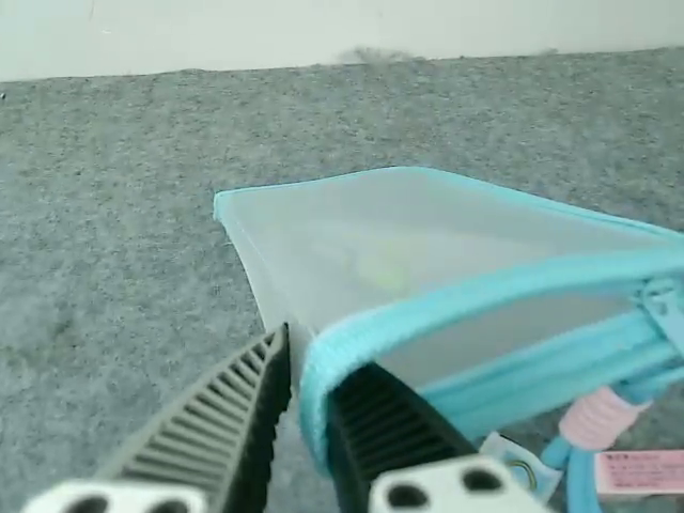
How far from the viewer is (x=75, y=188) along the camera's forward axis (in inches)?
10.96

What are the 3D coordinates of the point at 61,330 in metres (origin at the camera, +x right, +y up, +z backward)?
(-0.130, -0.034, -0.226)

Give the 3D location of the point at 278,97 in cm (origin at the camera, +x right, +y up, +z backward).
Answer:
(-4.2, 10.8, -32.5)

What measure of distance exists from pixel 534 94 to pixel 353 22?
134 millimetres

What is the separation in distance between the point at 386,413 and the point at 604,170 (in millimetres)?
247

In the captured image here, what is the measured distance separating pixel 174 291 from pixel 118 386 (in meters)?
0.050

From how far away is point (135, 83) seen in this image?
1.107 ft

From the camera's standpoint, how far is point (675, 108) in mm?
312

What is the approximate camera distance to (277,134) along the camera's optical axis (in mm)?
304

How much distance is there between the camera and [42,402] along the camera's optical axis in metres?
0.206

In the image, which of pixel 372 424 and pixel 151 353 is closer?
pixel 372 424

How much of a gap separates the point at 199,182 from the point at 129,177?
4.1 centimetres

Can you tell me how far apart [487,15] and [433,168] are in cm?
14.3

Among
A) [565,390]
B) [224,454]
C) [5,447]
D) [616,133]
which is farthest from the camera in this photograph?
[616,133]

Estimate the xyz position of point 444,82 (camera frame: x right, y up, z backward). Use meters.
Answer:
(0.071, 0.121, -0.333)

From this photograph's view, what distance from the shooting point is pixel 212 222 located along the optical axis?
0.262 m

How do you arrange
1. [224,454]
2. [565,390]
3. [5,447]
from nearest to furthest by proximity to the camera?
[224,454] → [565,390] → [5,447]

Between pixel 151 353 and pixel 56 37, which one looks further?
pixel 56 37

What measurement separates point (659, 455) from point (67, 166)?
0.332 m

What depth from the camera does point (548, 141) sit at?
29.5cm

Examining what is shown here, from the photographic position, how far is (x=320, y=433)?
0.340 ft

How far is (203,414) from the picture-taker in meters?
0.095

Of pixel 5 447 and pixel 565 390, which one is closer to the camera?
pixel 565 390
